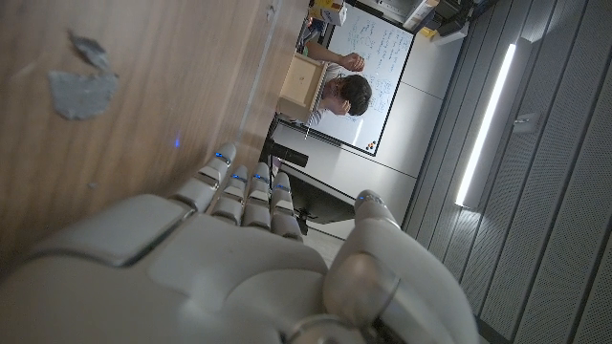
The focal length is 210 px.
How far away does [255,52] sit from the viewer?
0.240m

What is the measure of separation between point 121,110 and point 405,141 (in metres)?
2.631

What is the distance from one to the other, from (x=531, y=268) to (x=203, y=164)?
5.953 ft

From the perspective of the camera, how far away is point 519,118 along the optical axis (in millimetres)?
1531

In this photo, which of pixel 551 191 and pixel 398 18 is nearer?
pixel 551 191

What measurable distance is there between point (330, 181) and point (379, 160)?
1.940ft

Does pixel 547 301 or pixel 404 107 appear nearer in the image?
pixel 547 301

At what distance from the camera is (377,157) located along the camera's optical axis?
2368 mm

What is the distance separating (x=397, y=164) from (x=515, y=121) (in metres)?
1.005

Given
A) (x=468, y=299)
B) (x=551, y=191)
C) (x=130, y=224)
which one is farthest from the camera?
(x=468, y=299)

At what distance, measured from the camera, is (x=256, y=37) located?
0.228 meters

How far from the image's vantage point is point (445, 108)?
2.340 m

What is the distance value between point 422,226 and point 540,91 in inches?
50.68

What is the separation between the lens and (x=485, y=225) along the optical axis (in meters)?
1.546

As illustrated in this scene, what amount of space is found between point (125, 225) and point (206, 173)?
5.9 cm

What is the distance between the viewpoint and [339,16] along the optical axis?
2.519ft

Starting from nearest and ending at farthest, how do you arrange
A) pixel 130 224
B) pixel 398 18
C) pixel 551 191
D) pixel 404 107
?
pixel 130 224 → pixel 551 191 → pixel 398 18 → pixel 404 107

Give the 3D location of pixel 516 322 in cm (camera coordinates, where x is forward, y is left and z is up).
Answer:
(120.9, -122.6, -76.7)

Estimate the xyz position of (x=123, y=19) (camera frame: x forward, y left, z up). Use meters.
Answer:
(0.078, 0.066, 0.054)

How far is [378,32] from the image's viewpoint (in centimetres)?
203.7

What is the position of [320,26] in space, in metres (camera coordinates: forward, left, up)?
(0.987, -0.088, 0.650)

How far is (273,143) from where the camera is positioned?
0.597 metres
